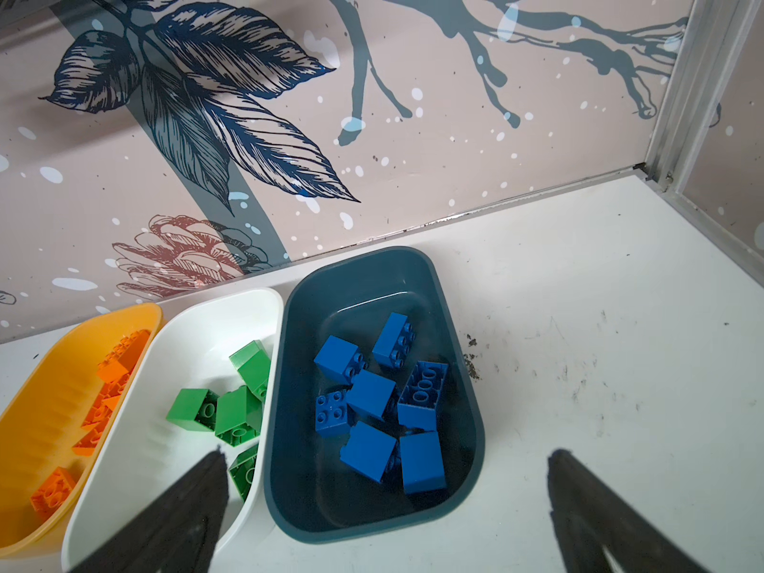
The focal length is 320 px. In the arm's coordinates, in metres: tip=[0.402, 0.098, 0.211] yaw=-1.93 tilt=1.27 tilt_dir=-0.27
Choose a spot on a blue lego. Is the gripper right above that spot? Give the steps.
Blue lego: at (419, 398)
Spot straight below the gripper: (460, 560)
Error right in the image ≈ -0.014 m
Error up in the image ≈ 0.096 m
Image right, in the arm's axes = (cos(yaw), sin(yaw)) = (cos(-1.93), sin(-1.93)) = (-0.352, -0.936)
Image up, in the arm's axes = (-sin(yaw), cos(yaw)) = (0.936, -0.352)
Move = error right * image right + error up * image up = -0.014 * (-0.352, -0.936) + 0.096 * (0.936, -0.352) = (0.095, -0.021) m
Goal = tip + move = (0.402, 0.098) + (0.095, -0.021) = (0.497, 0.077) m
Distance to move = sqrt(0.095^2 + (-0.021)^2) = 0.097 m
Lined up (within 0.02 m)? 0.097 >= 0.02, so no
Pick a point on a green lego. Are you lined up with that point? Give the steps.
Green lego: at (194, 407)
Spot straight below the gripper: (460, 560)
Error right in the image ≈ -0.249 m
Error up in the image ≈ 0.120 m
Image right, in the arm's axes = (cos(yaw), sin(yaw)) = (cos(-1.93), sin(-1.93)) = (-0.352, -0.936)
Image up, in the arm's axes = (-sin(yaw), cos(yaw)) = (0.936, -0.352)
Move = error right * image right + error up * image up = -0.249 * (-0.352, -0.936) + 0.120 * (0.936, -0.352) = (0.200, 0.191) m
Goal = tip + move = (0.402, 0.098) + (0.200, 0.191) = (0.602, 0.289) m
Distance to move = sqrt(0.200^2 + 0.191^2) = 0.277 m
Lined up (within 0.02 m)? 0.277 >= 0.02, so no
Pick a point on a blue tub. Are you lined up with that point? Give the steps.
Blue tub: at (327, 504)
Spot straight below the gripper: (460, 560)
Error right in the image ≈ -0.104 m
Error up in the image ≈ 0.037 m
Image right, in the arm's axes = (cos(yaw), sin(yaw)) = (cos(-1.93), sin(-1.93)) = (-0.352, -0.936)
Image up, in the arm's axes = (-sin(yaw), cos(yaw)) = (0.936, -0.352)
Move = error right * image right + error up * image up = -0.104 * (-0.352, -0.936) + 0.037 * (0.936, -0.352) = (0.071, 0.084) m
Goal = tip + move = (0.402, 0.098) + (0.071, 0.084) = (0.473, 0.182) m
Distance to move = sqrt(0.071^2 + 0.084^2) = 0.110 m
Lined up (within 0.02 m)? 0.110 >= 0.02, so no
